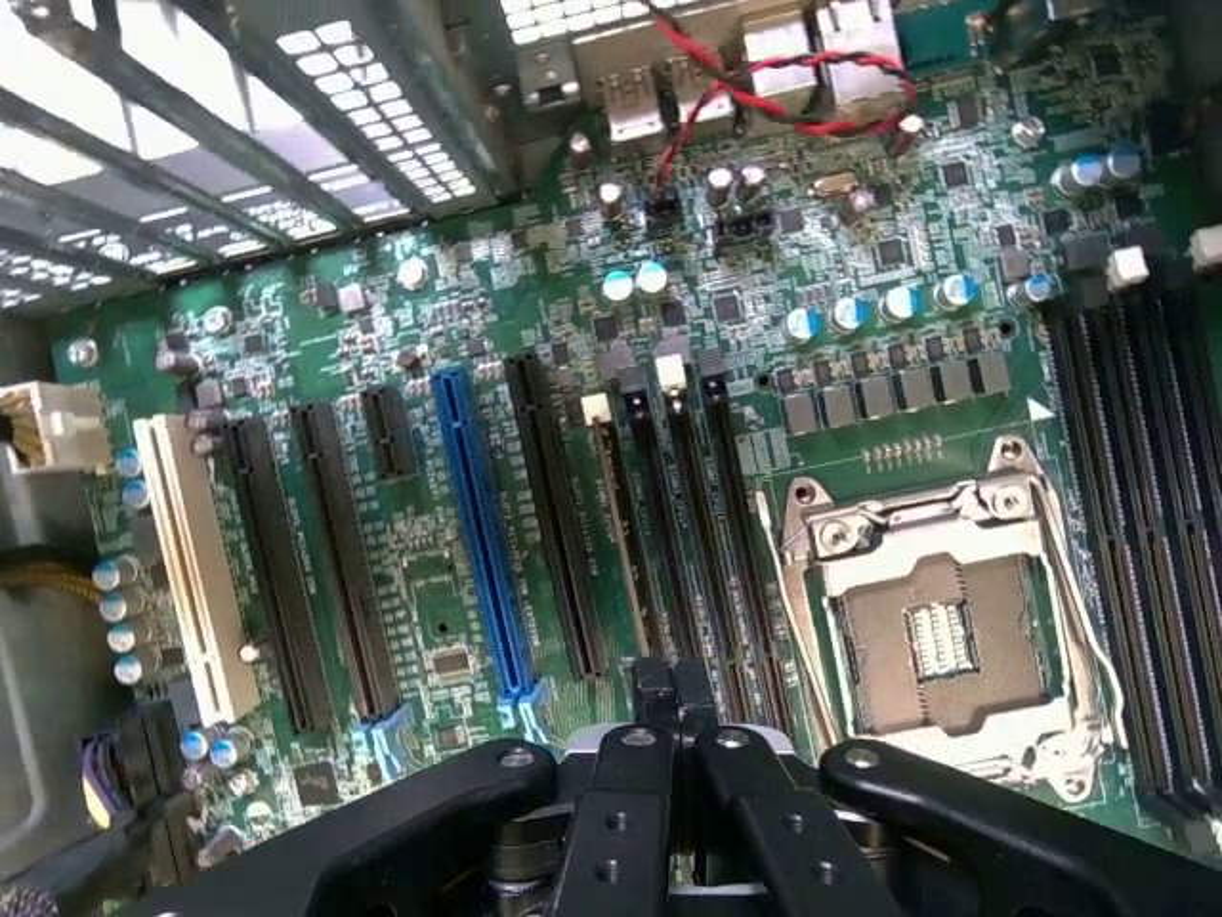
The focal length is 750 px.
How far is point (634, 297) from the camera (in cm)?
20.6
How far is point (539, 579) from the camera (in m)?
0.21
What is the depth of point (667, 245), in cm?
20.6
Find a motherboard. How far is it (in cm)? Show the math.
Pixel: (482, 459)
Opposite edges: (111, 440), (1088, 427)
Size in pixels = √((1088 - 111)² + (440 - 427)²) = 977 px
Physical size ≈ 27.1 cm
Depth = focal length × physical size / size in pixels = 750 × 27.1 / 977 = 20.8 cm
